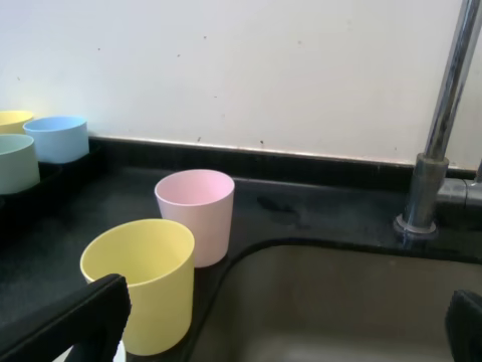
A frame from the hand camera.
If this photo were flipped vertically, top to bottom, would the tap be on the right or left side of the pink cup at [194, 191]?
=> right
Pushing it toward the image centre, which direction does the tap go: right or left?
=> left
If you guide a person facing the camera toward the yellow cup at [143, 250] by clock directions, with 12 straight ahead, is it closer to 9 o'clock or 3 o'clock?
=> 3 o'clock
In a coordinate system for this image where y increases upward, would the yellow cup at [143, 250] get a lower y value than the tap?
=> yes
